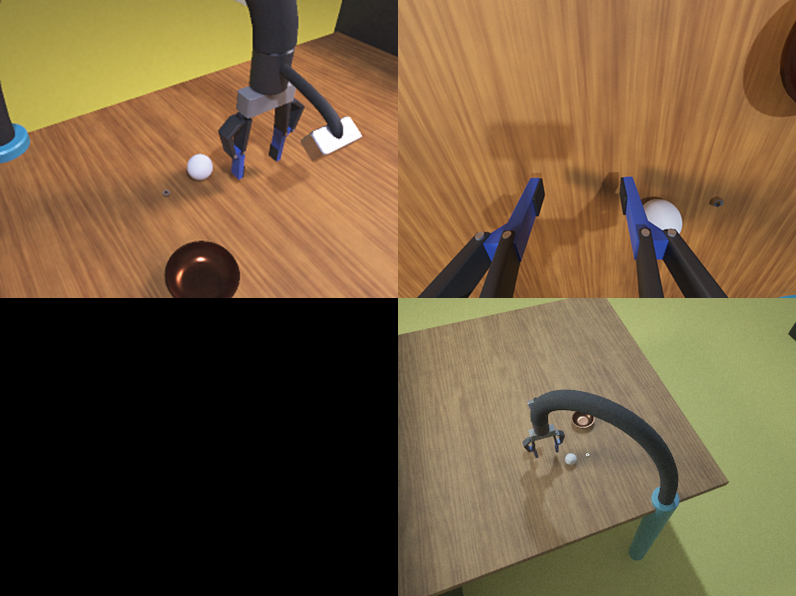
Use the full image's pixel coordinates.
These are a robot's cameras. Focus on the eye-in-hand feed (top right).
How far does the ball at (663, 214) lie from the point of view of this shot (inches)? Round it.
The camera is 7 inches from the ball at (663, 214).
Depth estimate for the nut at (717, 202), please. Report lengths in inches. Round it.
Around 8 inches.
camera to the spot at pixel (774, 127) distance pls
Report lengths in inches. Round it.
I'd estimate 6 inches.
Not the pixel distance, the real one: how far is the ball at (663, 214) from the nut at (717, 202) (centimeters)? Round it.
Around 7 centimeters, point to point.
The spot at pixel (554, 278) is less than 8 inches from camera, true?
no
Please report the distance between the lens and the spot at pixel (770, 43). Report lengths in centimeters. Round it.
Close to 13 centimeters.
